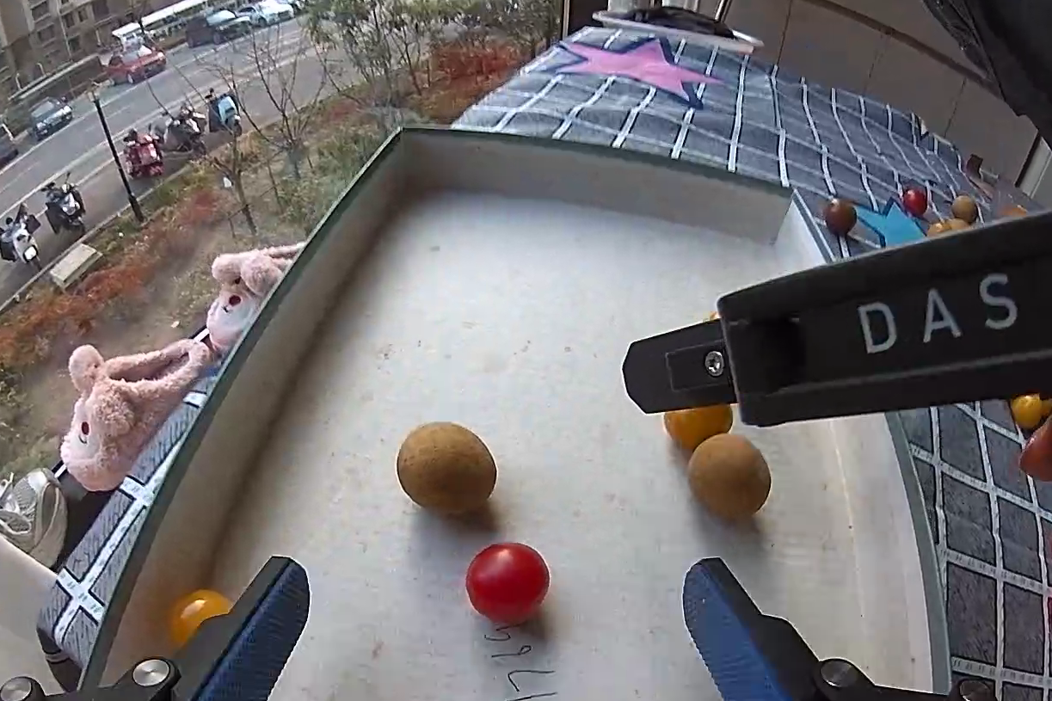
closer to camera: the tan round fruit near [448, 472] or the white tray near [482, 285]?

The tan round fruit

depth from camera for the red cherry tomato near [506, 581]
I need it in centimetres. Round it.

Around 12 cm

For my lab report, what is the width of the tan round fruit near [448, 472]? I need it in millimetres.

Around 27 mm

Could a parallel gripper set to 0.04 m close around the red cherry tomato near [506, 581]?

Yep

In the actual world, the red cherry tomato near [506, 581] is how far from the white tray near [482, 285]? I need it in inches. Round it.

Around 5 in

